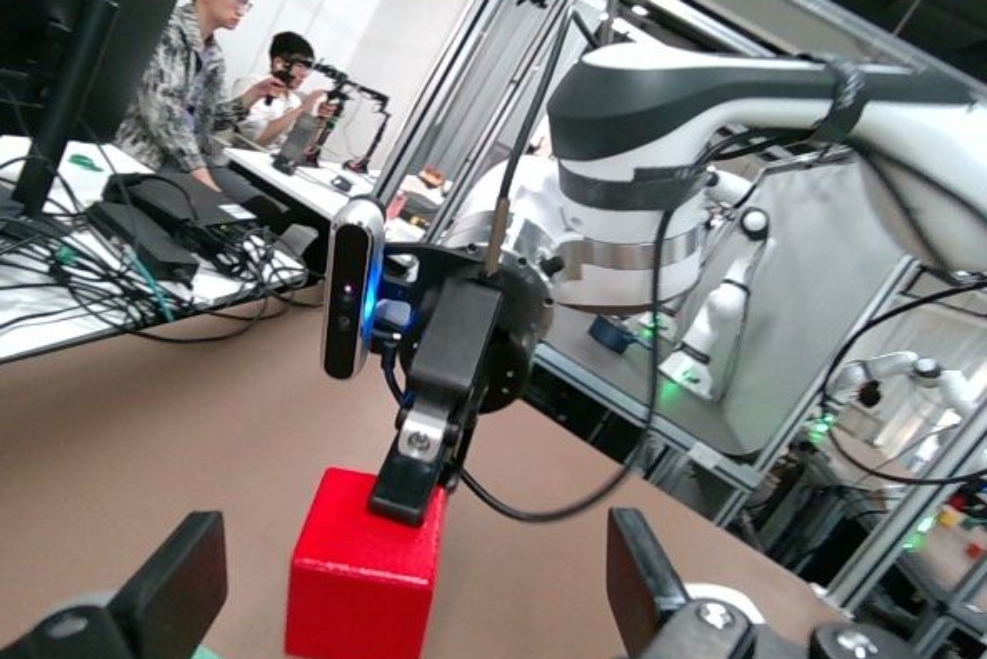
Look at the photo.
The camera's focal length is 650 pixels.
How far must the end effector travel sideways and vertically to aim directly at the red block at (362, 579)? 1.3 inches left and 3.1 inches down in the gripper frame.
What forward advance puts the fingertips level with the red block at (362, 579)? Something like 4.3 inches.
